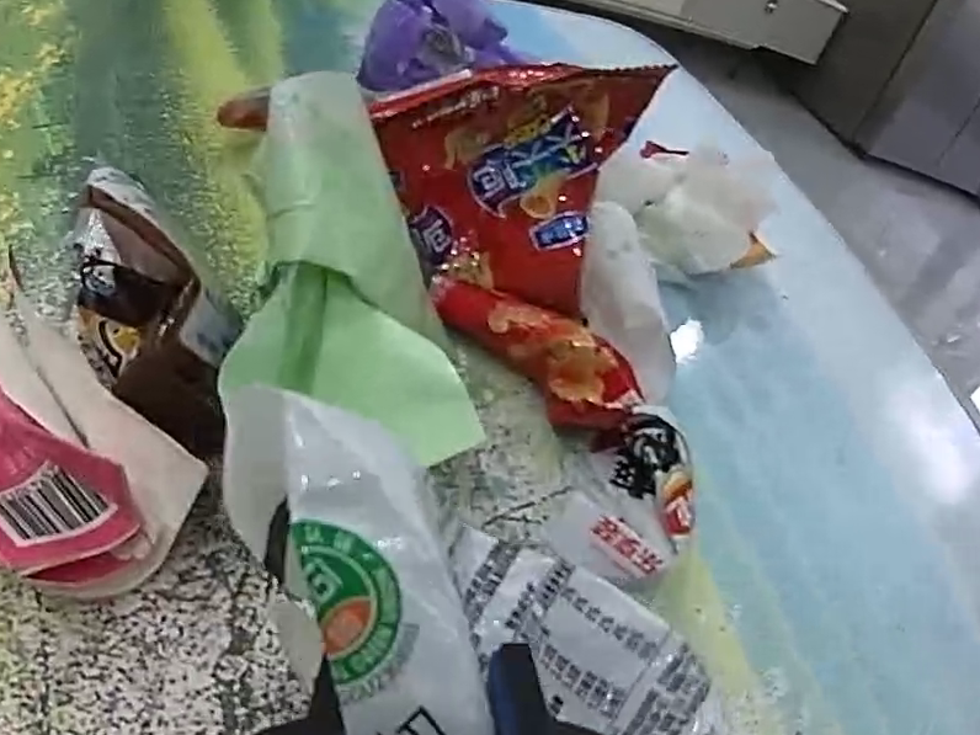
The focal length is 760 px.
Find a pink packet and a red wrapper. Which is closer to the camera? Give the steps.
Pink packet: pixel (46, 501), depth ≈ 12.9 cm
Red wrapper: pixel (586, 379), depth ≈ 18.7 cm
Compare the depths: 12.9 < 18.7
Closer to the camera: pink packet
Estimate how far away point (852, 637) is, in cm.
18.7
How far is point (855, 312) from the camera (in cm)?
29.1
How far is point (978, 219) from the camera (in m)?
2.021
